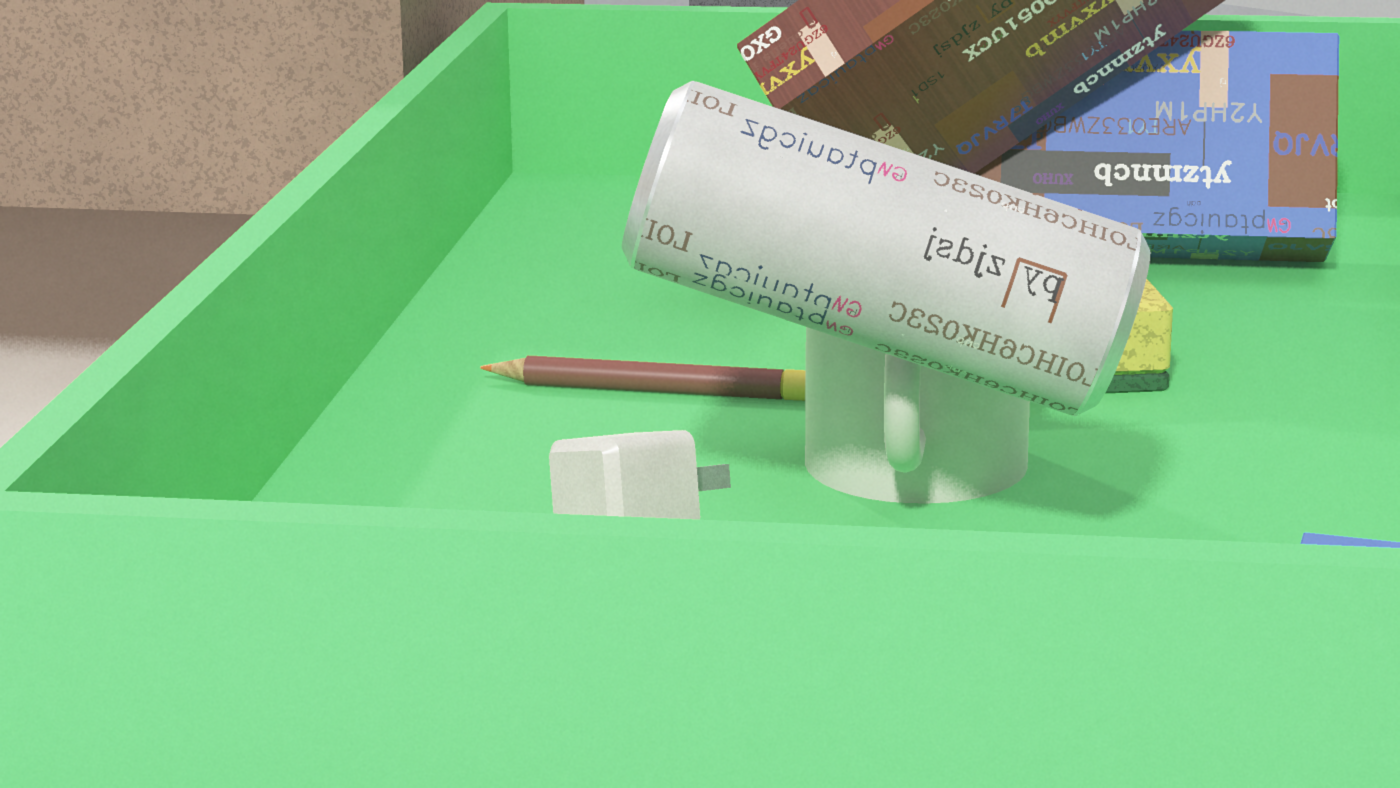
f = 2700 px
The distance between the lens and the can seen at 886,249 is 69.9 centimetres.
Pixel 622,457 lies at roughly 67.0 centimetres from the camera.
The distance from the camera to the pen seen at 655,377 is 88.6 centimetres.
